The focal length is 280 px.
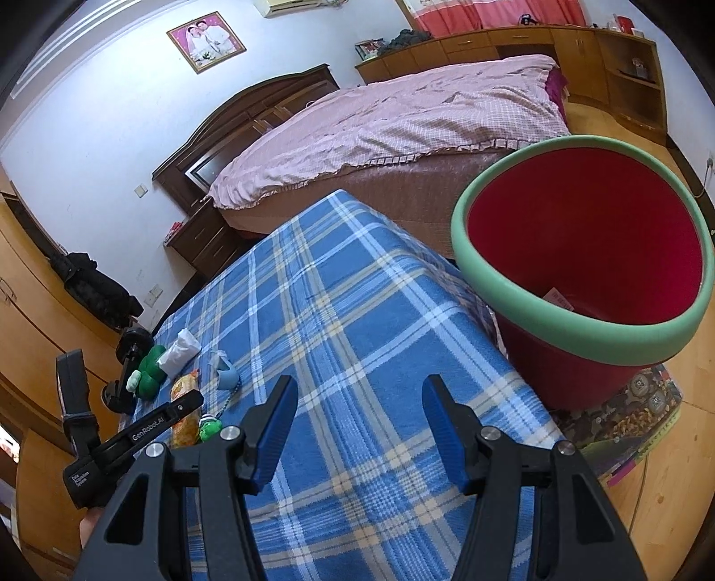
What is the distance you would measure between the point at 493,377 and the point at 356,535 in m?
0.12

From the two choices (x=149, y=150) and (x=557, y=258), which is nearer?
(x=557, y=258)

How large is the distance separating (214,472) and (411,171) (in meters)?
0.70

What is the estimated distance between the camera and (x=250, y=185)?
1.25 meters

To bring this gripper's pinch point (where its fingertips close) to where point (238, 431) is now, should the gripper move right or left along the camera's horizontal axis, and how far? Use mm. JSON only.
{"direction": "left", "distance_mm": 39}

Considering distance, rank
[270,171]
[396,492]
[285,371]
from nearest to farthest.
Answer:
[396,492] → [285,371] → [270,171]

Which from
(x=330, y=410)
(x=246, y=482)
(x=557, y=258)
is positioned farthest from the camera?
(x=557, y=258)

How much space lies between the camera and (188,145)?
1.54 metres

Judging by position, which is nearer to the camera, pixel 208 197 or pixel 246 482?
pixel 246 482

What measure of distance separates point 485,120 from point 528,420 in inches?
23.50

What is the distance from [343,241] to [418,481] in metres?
0.25

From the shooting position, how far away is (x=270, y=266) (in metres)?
0.35

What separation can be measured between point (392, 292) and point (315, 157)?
2.943 feet

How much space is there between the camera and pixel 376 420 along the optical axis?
159 mm

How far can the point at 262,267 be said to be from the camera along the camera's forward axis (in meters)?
0.36

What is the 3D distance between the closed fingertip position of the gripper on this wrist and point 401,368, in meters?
0.05

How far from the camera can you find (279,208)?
115.2cm

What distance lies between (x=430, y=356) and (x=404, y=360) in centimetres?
1.8

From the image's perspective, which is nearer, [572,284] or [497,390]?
[497,390]

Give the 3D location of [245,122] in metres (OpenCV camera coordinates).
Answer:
(-0.964, -1.603, 1.789)

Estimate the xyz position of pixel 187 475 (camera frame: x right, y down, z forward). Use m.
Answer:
(-0.052, 0.050, 0.060)

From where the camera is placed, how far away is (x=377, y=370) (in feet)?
0.59

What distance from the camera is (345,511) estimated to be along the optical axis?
5.10 inches

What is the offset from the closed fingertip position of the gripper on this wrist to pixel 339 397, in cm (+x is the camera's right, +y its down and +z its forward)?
(-1.4, 2.3, 5.2)

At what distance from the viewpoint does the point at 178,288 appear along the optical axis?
1869 millimetres

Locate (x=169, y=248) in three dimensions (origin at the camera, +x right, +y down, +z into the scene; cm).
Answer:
(-147.9, -48.5, 173.4)

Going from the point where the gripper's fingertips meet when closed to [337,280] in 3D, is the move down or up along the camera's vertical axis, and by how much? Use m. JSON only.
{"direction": "up", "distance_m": 0.065}
